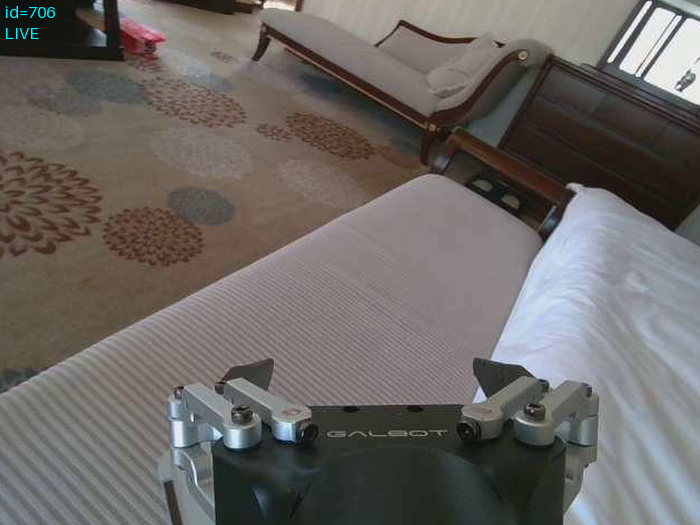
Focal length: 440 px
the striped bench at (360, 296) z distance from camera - 82.0 cm.
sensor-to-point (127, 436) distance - 47.8 cm.
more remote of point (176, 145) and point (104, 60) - Point (104, 60).
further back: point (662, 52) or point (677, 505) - Point (662, 52).
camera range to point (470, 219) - 128.9 cm.
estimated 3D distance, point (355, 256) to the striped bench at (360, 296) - 12.8 cm.
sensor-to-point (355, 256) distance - 92.3 cm.
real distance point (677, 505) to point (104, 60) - 277.3 cm.
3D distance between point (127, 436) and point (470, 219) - 105.6 cm.
